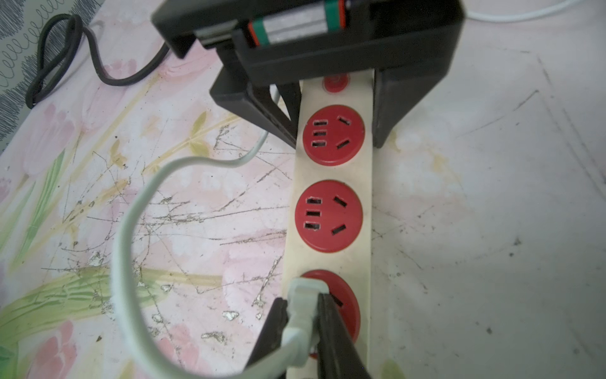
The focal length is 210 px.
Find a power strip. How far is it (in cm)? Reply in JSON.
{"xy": [331, 138], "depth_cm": 12.9}
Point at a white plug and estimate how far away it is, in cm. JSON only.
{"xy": [306, 288], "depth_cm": 9.8}
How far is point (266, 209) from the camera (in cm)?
16.7
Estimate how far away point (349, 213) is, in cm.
11.5
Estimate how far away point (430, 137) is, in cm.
14.2
